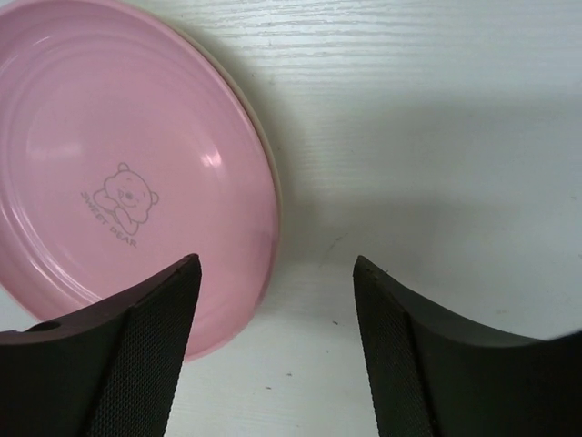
Is the cream plate at x=278, y=205 beyond where the jaws end up after a 3in advance along their pointing direction? Return a boolean.
Answer:
false
